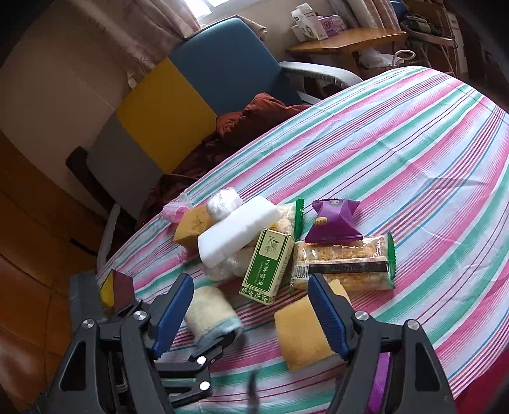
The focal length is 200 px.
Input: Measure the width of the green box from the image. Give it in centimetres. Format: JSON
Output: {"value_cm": 3.5}
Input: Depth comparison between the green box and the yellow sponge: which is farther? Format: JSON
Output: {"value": "green box"}
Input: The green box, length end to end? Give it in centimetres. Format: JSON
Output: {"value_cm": 7.0}
